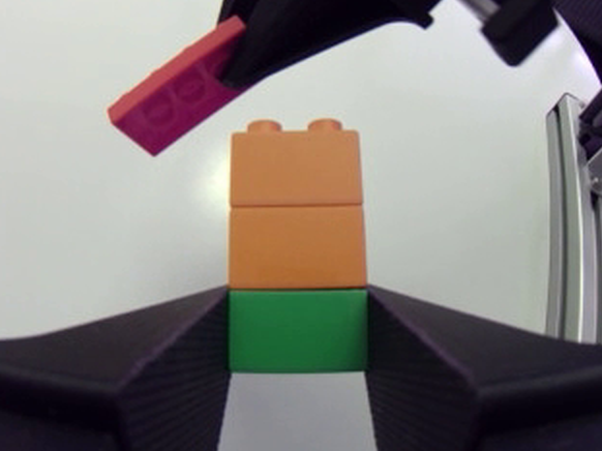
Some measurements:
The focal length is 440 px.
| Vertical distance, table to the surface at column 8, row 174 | 0.0 centimetres |
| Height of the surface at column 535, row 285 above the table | 0.0 centimetres |
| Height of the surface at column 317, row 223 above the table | 15.8 centimetres |
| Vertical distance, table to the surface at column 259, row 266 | 15.3 centimetres |
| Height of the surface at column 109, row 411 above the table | 20.1 centimetres |
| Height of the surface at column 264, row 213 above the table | 15.7 centimetres |
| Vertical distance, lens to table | 24.8 centimetres |
